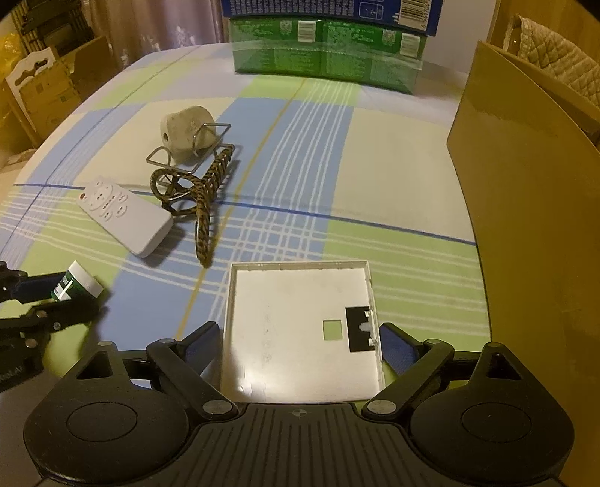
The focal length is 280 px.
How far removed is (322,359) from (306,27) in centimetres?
36.8

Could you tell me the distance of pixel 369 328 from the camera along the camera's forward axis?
0.465ft

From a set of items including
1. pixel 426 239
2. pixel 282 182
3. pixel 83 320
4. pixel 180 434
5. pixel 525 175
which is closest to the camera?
pixel 180 434

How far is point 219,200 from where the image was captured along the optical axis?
0.213m

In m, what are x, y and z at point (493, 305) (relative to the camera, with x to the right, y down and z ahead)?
(0.130, 0.031, 0.154)

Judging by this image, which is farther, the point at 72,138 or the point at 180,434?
the point at 72,138

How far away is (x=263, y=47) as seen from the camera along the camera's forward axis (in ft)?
0.987

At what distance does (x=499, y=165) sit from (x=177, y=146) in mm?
257

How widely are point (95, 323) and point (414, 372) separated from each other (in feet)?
0.649

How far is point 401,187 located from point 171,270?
0.627ft

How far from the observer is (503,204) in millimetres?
149

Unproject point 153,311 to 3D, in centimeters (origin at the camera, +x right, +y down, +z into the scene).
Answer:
(-9.5, 3.4, 16.4)

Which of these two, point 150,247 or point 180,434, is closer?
point 180,434

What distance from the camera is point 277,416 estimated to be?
0.181 ft

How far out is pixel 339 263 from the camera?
0.532 feet

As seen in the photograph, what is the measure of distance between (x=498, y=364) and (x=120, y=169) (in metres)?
0.331

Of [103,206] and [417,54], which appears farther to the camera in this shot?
[417,54]

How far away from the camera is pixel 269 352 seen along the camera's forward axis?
0.135 metres

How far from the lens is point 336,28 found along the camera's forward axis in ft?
0.852

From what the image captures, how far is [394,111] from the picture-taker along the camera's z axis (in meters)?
0.287

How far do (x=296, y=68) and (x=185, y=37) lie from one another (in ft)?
4.258

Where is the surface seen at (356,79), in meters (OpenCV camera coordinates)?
(0.078, -0.243, 0.318)

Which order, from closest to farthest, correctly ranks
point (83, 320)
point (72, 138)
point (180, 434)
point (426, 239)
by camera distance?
point (180, 434)
point (83, 320)
point (426, 239)
point (72, 138)
